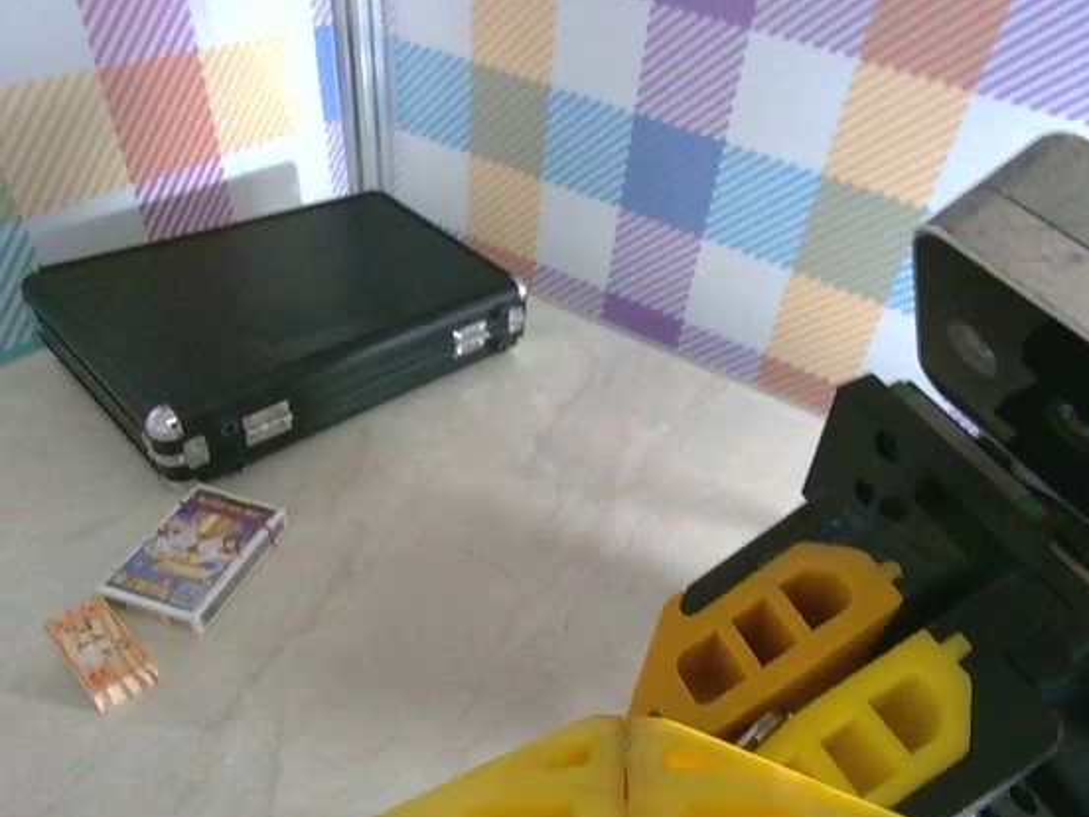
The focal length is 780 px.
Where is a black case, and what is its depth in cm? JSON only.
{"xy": [229, 340], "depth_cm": 50.9}
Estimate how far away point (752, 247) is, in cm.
69.6
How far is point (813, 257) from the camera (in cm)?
67.6
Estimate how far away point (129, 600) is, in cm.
41.1
